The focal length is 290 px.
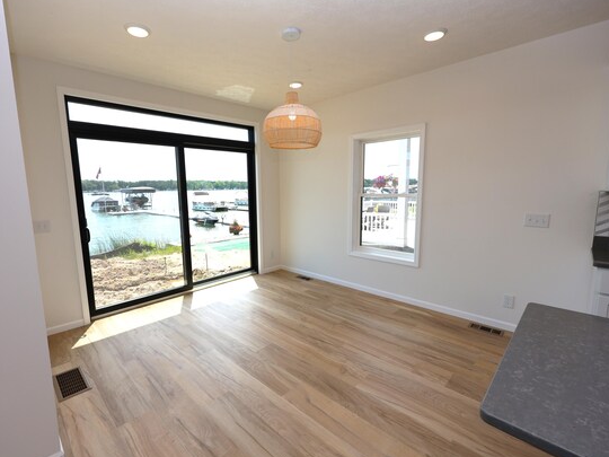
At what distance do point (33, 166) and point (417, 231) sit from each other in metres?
4.17

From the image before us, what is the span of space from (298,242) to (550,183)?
3.29 metres

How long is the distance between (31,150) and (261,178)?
284 cm

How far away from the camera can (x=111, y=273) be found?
333 centimetres

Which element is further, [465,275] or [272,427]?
[465,275]

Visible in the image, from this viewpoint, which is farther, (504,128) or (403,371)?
(504,128)

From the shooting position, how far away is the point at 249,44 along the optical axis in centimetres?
249

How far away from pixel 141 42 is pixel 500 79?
132 inches

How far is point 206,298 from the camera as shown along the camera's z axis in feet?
12.5

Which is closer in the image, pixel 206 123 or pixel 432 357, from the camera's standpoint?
pixel 432 357

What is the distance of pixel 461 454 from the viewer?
1709mm

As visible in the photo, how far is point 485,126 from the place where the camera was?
301cm

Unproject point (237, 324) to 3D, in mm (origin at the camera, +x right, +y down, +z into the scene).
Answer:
(-753, 1060, 3146)

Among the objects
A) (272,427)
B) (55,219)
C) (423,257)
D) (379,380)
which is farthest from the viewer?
(423,257)

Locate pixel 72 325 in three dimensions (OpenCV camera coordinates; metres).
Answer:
(-2.54, 1.06, 2.99)

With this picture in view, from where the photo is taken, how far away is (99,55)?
2.60m

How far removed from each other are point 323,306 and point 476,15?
10.3 ft

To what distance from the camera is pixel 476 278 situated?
10.6 ft

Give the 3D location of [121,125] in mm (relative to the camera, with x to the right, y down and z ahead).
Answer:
(-2131, -1190, 3181)

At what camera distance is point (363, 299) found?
3.89 m

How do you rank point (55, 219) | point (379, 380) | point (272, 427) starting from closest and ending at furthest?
point (272, 427) < point (379, 380) < point (55, 219)

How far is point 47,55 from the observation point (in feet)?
8.35

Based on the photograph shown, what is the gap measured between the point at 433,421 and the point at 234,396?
4.46 feet
